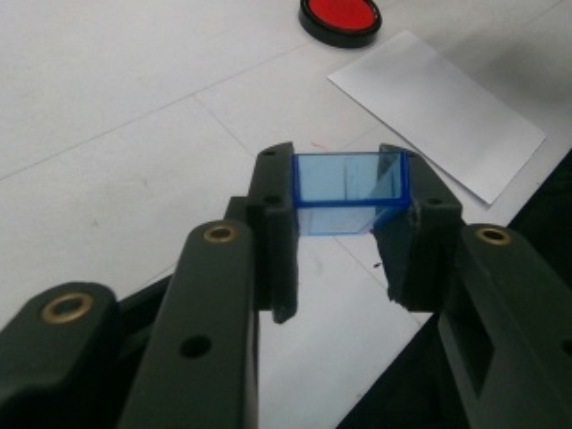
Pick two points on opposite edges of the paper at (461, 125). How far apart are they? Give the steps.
Real size: about 14.4 cm
Edges: (369, 54), (517, 169)
Size in pixels = sqrt((517 - 369)^2 + (169 - 54)^2) = 187 px
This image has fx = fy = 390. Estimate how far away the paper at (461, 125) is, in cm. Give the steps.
Distance = focal length * real size / size in pixels = 390 * 14.4 / 187 = 30.0 cm
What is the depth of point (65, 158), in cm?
21.0
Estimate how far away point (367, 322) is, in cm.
19.8
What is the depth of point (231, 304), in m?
0.062
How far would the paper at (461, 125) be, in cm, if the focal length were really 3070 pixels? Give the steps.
Distance = focal length * real size / size in pixels = 3070 * 14.4 / 187 = 236.4 cm
